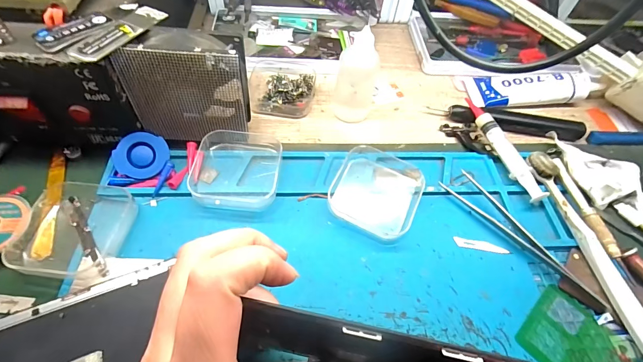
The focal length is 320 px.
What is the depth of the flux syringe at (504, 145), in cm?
27.9
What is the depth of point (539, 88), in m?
0.32
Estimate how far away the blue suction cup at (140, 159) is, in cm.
24.1
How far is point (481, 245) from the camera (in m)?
0.23
